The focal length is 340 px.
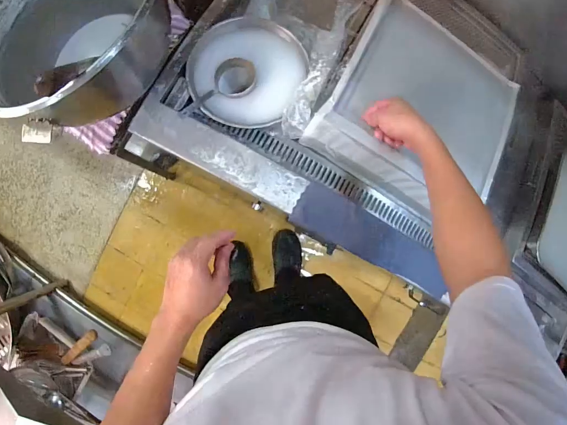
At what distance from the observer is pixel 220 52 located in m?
0.624

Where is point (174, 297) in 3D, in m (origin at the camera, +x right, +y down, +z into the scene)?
(-0.142, 0.111, 0.417)

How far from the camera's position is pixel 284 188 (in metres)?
0.631

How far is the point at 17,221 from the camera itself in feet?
4.238

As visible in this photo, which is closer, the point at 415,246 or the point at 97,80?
the point at 97,80

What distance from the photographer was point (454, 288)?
38.6 centimetres

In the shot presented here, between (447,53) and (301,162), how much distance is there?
1.377 feet

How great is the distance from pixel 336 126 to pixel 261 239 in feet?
2.910

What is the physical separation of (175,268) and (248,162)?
0.271 meters

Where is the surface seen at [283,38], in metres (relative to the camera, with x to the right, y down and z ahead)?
(0.005, -0.365, 0.640)

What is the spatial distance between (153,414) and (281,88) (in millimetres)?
596

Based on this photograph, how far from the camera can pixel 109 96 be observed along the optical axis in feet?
1.706

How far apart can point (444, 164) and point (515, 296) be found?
0.203m

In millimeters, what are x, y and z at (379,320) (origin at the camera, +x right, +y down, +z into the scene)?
(447, 492, 1458)

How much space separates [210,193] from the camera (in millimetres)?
1381

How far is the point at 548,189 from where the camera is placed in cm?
70.2

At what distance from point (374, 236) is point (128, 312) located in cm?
118.0

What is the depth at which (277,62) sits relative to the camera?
644mm

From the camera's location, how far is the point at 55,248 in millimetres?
1320
